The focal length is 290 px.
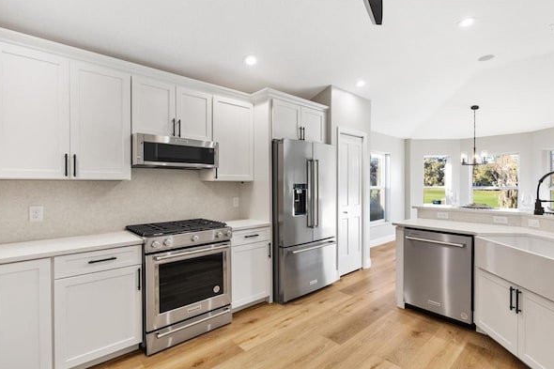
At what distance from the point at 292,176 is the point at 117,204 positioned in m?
1.81

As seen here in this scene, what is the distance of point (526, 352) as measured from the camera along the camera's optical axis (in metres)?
2.01

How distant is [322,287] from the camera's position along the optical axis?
3755mm

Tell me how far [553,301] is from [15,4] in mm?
4152

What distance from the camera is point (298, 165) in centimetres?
342

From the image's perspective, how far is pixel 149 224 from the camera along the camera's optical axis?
2.85m

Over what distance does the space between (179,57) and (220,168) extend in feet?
3.90

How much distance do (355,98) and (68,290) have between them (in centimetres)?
413

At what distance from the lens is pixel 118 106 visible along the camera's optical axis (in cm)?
254

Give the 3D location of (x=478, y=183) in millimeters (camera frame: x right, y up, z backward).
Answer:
(4796, 22, -6894)

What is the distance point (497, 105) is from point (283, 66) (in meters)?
4.55

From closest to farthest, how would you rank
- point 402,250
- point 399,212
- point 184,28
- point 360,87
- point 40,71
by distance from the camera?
point 40,71
point 184,28
point 402,250
point 360,87
point 399,212

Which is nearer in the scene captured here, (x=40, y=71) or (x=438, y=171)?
(x=40, y=71)

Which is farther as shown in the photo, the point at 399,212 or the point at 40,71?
the point at 399,212

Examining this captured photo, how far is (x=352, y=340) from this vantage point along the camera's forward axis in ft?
8.34

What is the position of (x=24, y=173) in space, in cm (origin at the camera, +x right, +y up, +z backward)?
(-181, 8, -212)

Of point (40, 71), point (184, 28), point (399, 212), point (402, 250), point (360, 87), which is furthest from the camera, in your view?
point (399, 212)

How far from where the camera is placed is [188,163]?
112 inches

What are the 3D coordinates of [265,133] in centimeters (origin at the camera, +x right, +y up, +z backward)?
(-14, 59, -341)

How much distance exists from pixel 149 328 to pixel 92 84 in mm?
2031

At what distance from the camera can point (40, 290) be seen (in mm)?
1944

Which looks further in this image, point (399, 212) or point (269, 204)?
point (399, 212)

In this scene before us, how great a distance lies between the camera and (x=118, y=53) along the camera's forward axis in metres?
2.77
